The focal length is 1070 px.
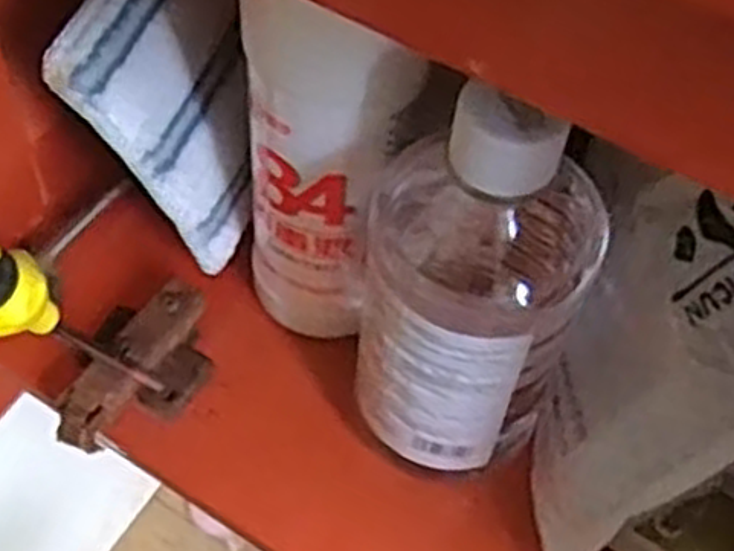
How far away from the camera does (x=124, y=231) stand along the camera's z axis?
474mm

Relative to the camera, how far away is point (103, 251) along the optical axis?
18.36 inches

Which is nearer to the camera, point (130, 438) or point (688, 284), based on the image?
point (688, 284)

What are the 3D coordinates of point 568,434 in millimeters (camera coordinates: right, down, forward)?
(70, 56, 379)

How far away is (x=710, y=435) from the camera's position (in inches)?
13.32

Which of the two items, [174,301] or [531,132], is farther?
[174,301]

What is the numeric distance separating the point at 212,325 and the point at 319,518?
0.093 metres

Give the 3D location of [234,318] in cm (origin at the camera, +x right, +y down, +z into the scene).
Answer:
(-5.6, 1.8, 45.0)

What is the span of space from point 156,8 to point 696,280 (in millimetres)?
215

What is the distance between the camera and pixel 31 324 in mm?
332

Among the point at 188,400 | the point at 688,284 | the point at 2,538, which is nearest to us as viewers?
the point at 688,284

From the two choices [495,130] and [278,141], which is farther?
[278,141]

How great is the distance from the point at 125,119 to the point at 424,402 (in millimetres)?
148

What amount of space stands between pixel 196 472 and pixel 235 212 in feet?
0.345

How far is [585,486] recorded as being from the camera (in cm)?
37.3

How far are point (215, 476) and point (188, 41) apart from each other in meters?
0.168

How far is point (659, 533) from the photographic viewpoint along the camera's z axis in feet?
1.297

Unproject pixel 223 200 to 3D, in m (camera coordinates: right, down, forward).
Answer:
(-0.057, -0.030, 0.425)

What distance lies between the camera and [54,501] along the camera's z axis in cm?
69.5

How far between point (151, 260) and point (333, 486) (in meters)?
0.137

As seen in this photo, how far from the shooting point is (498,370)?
0.331m

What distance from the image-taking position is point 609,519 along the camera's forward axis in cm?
36.8

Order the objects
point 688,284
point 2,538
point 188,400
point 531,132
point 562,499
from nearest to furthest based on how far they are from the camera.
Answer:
1. point 531,132
2. point 688,284
3. point 562,499
4. point 188,400
5. point 2,538
